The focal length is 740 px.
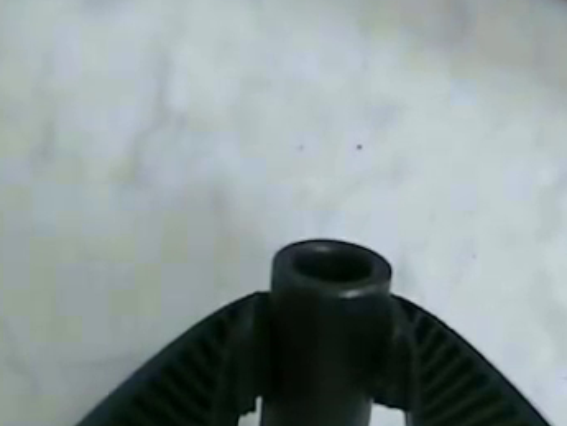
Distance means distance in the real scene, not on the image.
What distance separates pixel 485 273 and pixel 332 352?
0.205 feet

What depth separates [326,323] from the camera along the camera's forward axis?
117 mm

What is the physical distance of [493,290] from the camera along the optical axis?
16.6 cm

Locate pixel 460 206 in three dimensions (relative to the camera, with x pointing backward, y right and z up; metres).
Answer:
(-0.172, 0.042, 0.002)

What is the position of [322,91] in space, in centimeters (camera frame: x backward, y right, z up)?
(-18.0, 1.0, 2.9)

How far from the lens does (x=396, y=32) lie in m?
0.184

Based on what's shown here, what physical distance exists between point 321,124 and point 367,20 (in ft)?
0.099

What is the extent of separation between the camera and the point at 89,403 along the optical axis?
0.524 ft

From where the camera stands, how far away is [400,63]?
0.182m

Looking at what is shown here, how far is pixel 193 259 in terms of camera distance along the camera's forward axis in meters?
0.168

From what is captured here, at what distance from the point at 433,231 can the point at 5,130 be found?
0.327 ft

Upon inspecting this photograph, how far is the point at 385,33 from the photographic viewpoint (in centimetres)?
18.4

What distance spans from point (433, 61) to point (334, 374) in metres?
0.093

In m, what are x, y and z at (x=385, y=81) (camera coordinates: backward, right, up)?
(-0.181, 0.025, 0.032)

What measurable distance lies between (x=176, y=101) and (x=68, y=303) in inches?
2.05

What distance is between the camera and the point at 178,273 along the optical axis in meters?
0.167

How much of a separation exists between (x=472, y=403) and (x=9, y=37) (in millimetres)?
138

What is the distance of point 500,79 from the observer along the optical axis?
0.594 ft
